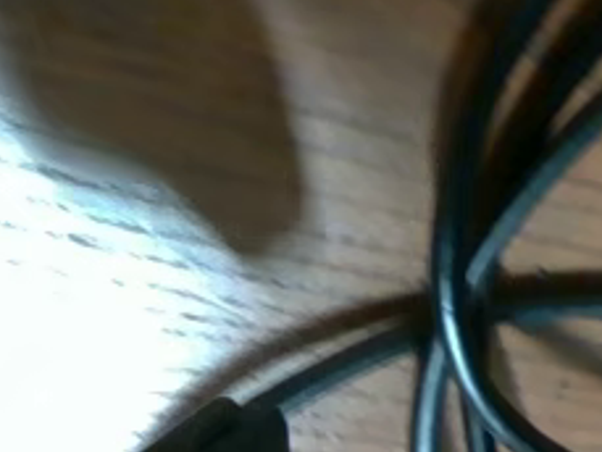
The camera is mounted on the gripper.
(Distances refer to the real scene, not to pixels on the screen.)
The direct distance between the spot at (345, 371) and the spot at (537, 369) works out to 3 cm.
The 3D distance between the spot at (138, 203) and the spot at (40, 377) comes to 3 cm.
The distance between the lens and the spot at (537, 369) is 13 cm.
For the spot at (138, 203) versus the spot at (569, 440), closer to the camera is the spot at (138, 203).
